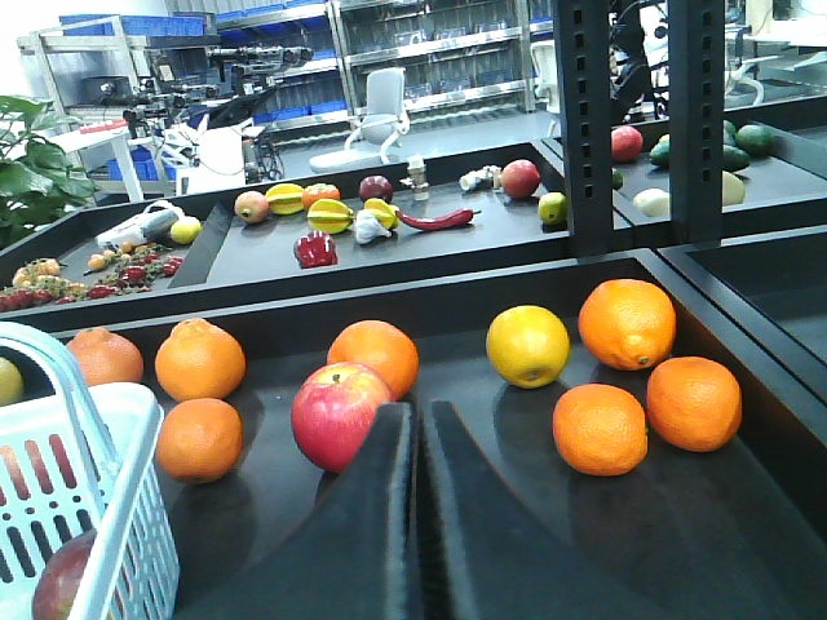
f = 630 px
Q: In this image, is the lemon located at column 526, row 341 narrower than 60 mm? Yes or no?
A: No
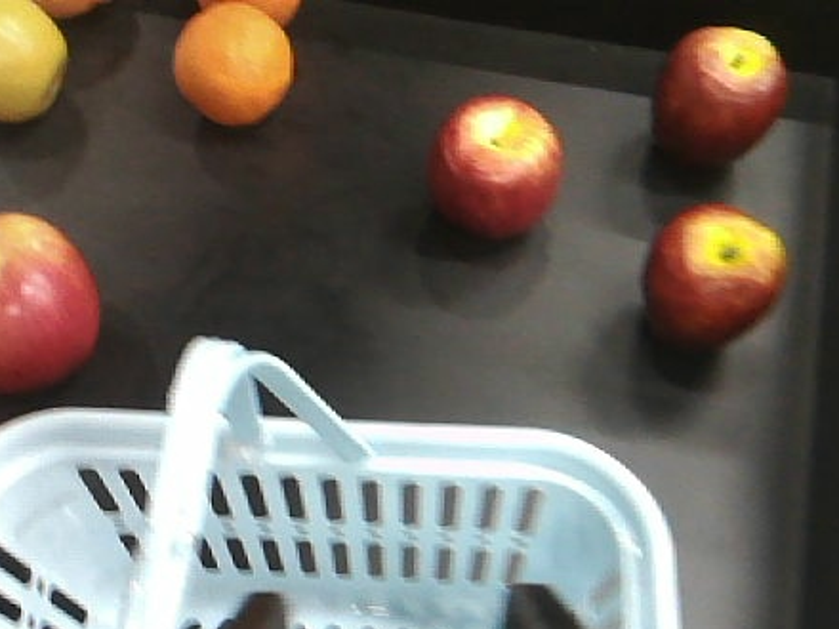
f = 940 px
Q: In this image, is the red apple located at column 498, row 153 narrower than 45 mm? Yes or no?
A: No
